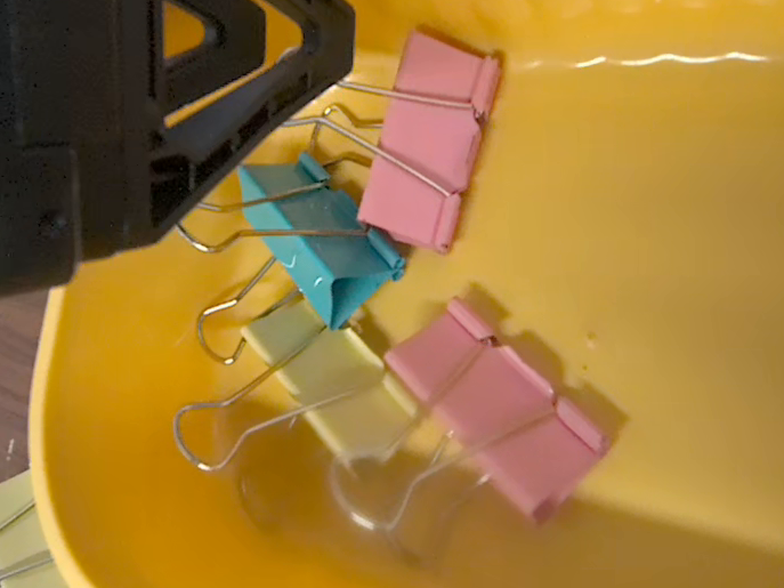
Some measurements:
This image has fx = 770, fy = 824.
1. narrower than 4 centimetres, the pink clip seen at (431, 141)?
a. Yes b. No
a. Yes
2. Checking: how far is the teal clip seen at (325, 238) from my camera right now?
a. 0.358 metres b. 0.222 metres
b. 0.222 metres
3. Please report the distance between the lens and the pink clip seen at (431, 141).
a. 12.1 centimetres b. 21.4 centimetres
b. 21.4 centimetres
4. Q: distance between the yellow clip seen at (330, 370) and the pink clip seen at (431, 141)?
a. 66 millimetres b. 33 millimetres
a. 66 millimetres
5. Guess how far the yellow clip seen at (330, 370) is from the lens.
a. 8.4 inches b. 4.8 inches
a. 8.4 inches
